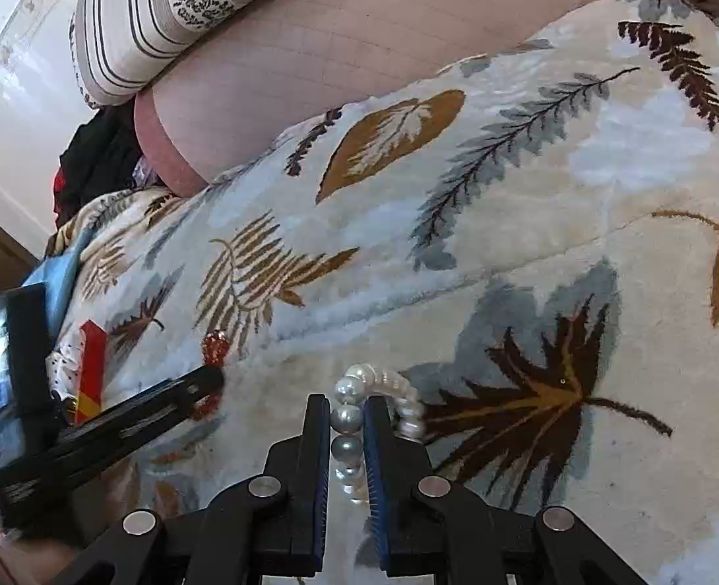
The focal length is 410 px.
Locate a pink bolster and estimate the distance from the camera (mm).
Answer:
(381, 45), 419 mm

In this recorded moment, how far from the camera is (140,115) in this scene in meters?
0.54

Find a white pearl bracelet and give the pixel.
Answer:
[346, 428]

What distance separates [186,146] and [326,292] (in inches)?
16.61

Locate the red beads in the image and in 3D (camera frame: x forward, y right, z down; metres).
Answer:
[214,345], at (0.297, -0.111, 0.041)

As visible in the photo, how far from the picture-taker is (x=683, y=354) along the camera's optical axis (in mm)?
131

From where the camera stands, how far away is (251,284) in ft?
1.05

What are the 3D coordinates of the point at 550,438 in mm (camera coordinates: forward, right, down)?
(149, 81, 60)

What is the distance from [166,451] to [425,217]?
0.25 m

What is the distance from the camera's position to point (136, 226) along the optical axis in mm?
577

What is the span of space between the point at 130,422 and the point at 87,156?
30.40 inches

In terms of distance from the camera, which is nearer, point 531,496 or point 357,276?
point 531,496

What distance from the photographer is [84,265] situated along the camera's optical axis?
59.1 cm

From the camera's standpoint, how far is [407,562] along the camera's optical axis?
0.06 meters

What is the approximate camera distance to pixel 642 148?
196mm

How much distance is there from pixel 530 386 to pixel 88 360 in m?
0.41

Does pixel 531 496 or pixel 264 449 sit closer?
pixel 531 496

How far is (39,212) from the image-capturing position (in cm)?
102.9

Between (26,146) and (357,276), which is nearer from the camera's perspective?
(357,276)

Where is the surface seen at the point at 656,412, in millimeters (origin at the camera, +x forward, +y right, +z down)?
(127, 121, 47)
